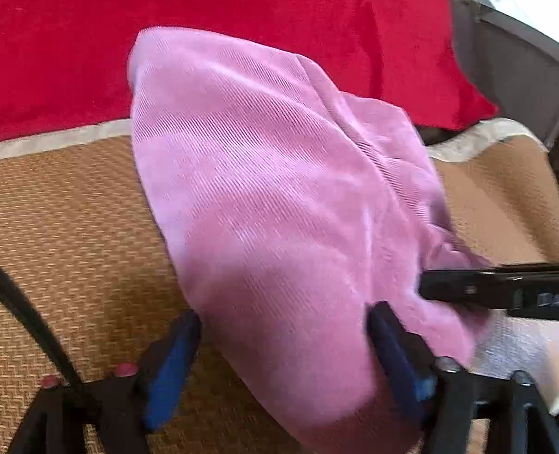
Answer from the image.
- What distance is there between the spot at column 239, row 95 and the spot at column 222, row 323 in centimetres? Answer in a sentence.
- I get 11.2 cm.
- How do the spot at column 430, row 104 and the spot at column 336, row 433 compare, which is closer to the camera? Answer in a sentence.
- The spot at column 336, row 433 is the nearer one.
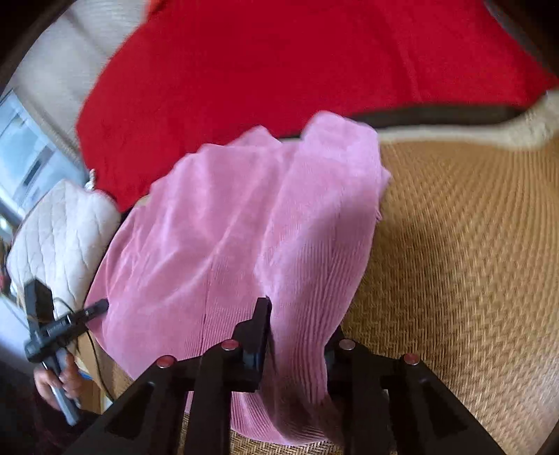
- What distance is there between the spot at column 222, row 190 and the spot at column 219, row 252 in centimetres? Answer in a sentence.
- I get 6.4 cm.
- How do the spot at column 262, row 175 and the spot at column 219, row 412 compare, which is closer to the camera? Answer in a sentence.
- The spot at column 219, row 412 is the nearer one.
